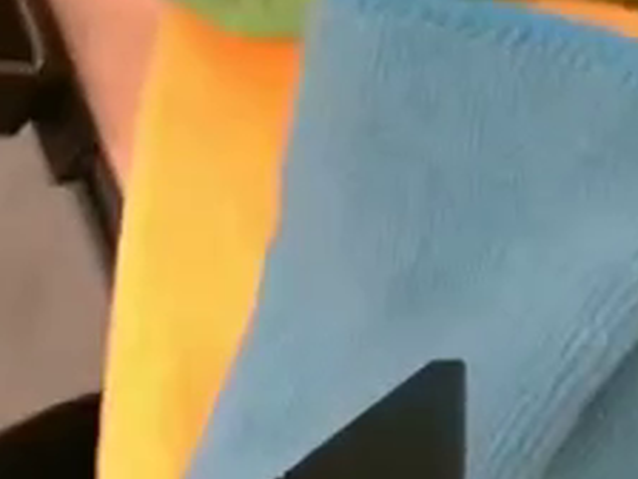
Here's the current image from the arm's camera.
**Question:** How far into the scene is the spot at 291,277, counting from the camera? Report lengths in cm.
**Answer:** 17.9 cm

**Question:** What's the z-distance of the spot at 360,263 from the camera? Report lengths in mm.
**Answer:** 164 mm

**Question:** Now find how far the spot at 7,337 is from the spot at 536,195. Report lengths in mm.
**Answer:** 2003 mm

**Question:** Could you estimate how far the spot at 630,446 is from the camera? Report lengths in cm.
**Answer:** 14.1 cm

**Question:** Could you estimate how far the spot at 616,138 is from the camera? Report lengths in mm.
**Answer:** 126 mm

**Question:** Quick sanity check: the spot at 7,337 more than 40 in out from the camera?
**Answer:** yes

